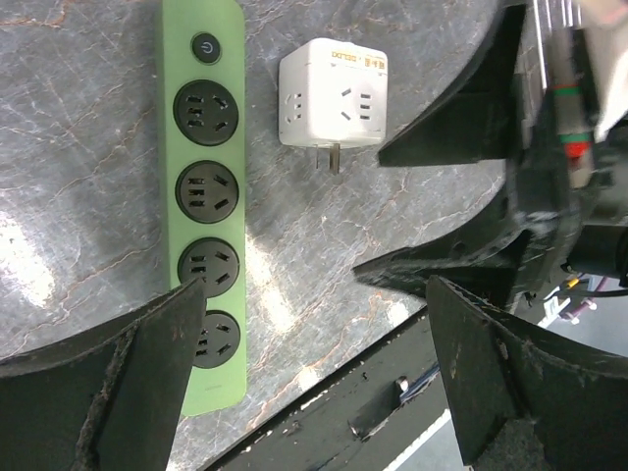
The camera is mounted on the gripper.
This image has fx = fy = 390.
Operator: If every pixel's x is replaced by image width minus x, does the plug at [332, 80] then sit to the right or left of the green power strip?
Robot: left
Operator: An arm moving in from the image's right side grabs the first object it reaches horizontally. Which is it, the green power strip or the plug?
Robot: the plug
